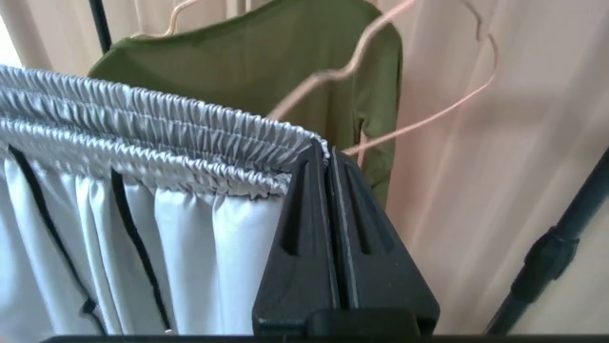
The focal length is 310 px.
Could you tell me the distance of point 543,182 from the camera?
1.686 ft

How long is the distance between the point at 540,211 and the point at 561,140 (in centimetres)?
14.4

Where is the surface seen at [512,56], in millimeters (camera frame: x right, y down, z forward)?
(301, -161, 435)

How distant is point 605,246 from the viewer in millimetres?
530

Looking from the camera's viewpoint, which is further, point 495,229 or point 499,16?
point 495,229

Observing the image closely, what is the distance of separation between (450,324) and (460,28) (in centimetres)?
70.1

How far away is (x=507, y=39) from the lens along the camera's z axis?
1.398ft

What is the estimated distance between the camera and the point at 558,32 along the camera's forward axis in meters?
0.397

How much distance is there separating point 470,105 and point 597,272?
1.316ft

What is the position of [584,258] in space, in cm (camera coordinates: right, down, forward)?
(51.8, 16.0, 55.6)

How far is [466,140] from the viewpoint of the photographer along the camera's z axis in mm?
526

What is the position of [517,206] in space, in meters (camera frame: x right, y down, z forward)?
(0.392, 0.064, 0.554)

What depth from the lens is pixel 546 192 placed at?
52.3 cm

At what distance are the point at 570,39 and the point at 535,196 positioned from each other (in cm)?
26.1

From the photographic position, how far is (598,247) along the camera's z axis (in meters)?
0.536

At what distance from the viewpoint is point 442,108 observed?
1.684 feet

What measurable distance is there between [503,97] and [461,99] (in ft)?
0.192

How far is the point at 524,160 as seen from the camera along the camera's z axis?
1.652 ft

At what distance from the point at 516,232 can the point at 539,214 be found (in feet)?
0.176
